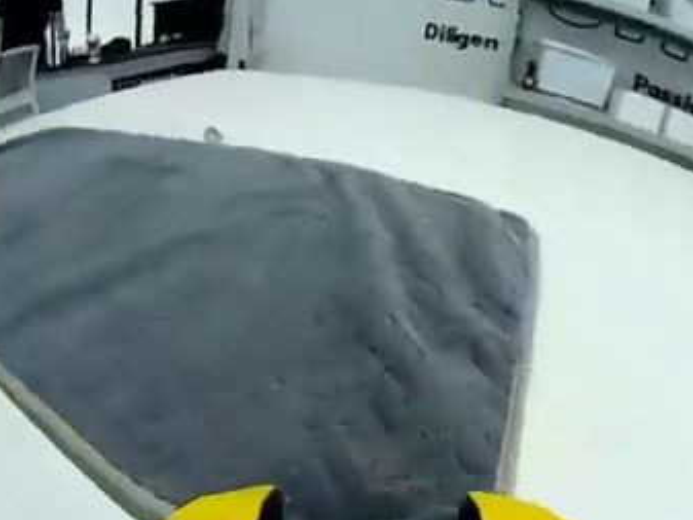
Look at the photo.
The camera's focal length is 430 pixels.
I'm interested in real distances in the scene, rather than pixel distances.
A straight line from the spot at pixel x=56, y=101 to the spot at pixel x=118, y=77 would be 23 in long.
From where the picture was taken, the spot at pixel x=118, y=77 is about 79 in away.
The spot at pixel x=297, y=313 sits 8 in from the camera.
